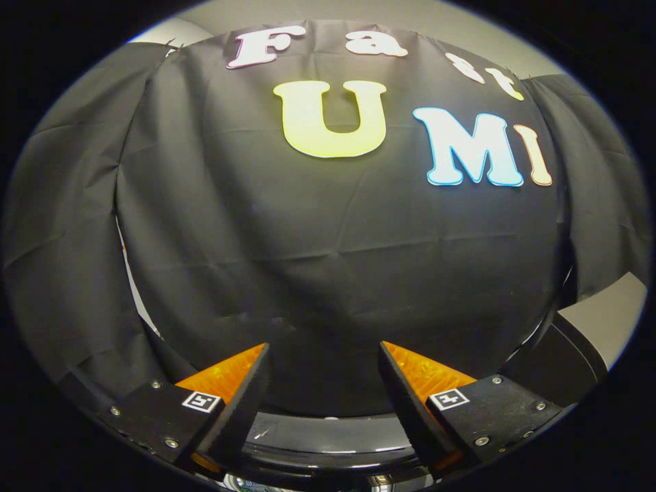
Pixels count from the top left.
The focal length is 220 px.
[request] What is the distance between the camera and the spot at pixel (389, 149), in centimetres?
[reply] Roughly 54.3 centimetres
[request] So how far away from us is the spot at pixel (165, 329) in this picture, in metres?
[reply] Roughly 0.472 metres
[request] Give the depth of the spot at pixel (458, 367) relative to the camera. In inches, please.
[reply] Roughly 24.4 inches
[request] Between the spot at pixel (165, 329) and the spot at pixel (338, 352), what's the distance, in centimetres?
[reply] Roughly 51.8 centimetres
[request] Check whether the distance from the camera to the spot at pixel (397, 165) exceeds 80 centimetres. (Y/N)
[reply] N
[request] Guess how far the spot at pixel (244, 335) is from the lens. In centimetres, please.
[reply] Roughly 53.5 centimetres
